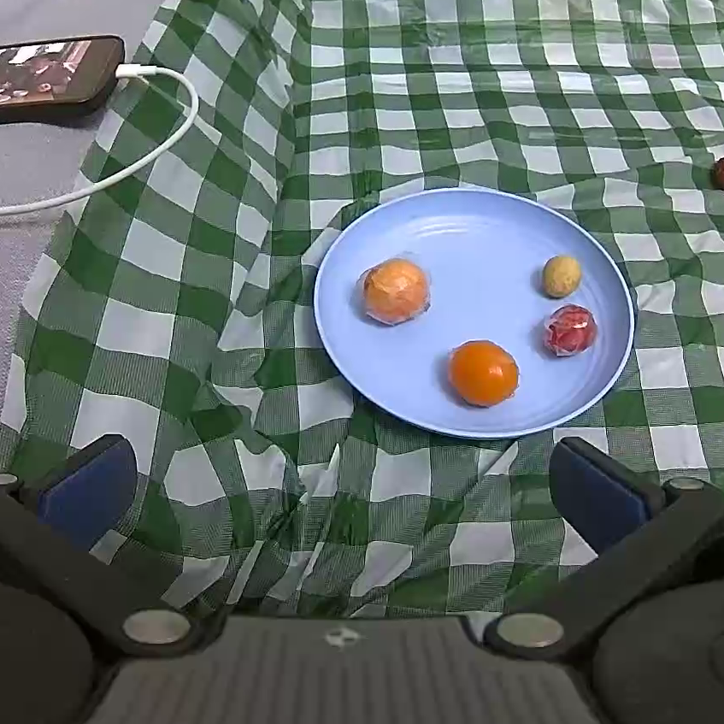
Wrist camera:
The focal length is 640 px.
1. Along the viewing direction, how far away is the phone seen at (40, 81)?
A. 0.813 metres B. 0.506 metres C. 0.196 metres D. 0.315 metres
D
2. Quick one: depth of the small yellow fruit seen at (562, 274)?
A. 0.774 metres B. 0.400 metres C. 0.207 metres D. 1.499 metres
B
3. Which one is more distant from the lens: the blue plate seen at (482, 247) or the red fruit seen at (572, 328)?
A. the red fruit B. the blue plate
B
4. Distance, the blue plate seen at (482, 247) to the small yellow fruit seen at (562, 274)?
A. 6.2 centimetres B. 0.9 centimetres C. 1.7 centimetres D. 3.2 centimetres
A
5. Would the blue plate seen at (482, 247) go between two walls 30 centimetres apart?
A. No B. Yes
B
